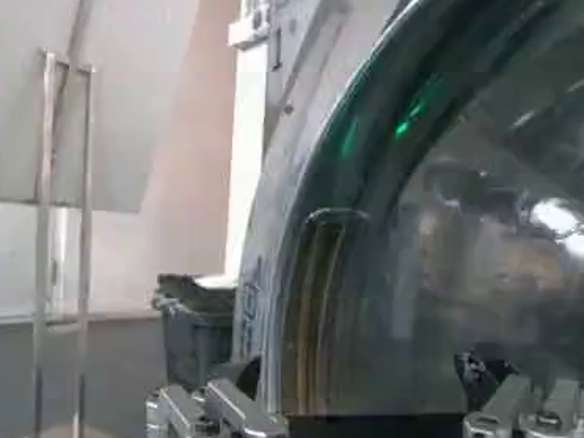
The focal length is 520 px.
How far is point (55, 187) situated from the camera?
57.35 inches

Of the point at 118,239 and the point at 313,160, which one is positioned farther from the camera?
the point at 118,239

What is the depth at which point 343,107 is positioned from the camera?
0.281m

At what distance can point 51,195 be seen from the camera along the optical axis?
1456 mm

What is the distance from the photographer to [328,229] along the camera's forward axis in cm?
31.0

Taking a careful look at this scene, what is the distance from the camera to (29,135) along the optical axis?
1.364 meters

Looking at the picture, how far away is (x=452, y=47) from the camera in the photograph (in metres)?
0.272

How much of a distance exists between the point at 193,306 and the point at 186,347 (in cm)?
18.1

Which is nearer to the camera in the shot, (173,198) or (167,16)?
(167,16)

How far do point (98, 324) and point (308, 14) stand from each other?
126.76 inches

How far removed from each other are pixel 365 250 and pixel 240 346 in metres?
0.105

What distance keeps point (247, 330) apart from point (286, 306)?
0.040 meters

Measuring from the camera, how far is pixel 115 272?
3369mm

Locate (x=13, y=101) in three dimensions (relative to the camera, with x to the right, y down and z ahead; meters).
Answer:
(-0.658, -0.277, 1.307)

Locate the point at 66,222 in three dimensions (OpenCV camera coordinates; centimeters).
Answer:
(-135.1, 2.4, 326.3)

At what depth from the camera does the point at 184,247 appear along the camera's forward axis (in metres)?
3.616

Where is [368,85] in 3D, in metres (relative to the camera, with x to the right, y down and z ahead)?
(0.041, -0.071, 0.279)

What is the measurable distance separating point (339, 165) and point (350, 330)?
0.366ft

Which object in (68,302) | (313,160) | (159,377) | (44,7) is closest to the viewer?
(313,160)

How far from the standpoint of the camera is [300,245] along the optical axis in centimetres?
30.6

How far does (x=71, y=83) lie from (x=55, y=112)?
0.271 ft

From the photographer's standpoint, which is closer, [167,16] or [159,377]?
[167,16]

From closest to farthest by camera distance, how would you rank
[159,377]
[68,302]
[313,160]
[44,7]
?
[313,160] < [44,7] < [159,377] < [68,302]
